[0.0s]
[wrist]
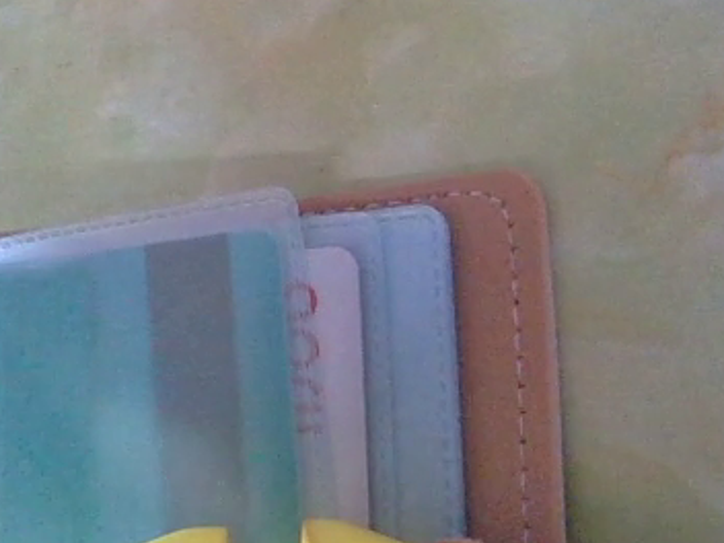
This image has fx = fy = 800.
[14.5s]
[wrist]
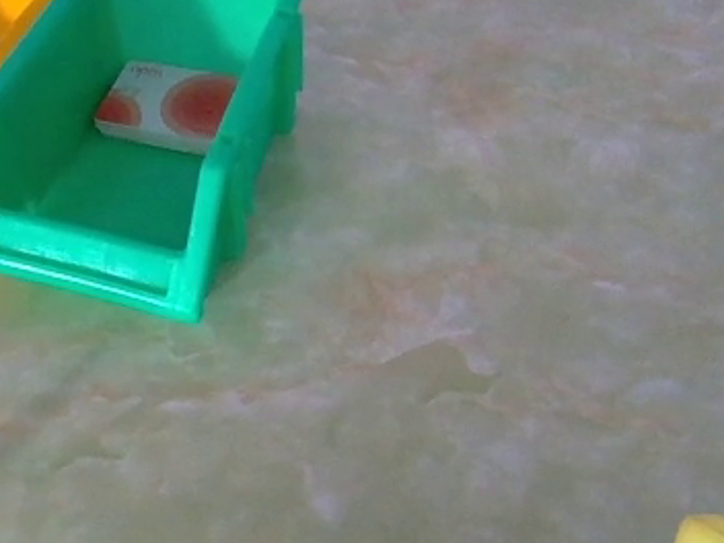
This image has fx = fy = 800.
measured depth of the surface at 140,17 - 0.427 m
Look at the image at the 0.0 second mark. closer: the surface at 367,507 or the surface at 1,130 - the surface at 367,507
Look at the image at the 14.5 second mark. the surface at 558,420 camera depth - 0.349 m
